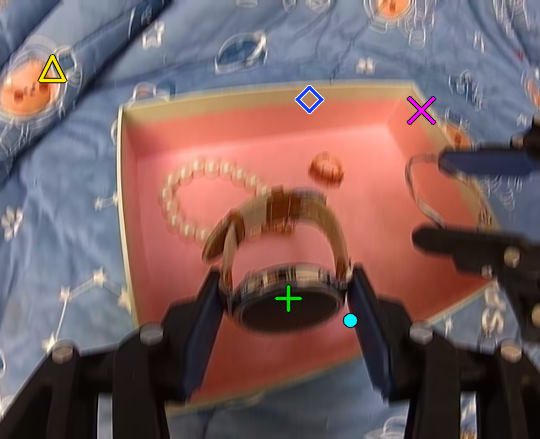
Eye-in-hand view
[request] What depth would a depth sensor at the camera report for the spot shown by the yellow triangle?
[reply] 15.8 cm
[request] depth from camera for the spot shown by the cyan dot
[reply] 16.9 cm
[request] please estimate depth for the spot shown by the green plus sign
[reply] 10.3 cm
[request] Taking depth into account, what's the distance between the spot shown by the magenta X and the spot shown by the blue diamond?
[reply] 8.3 cm
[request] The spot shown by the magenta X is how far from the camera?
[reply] 19.4 cm
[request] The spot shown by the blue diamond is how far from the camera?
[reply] 18.7 cm
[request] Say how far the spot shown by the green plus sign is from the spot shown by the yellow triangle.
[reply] 20.6 cm
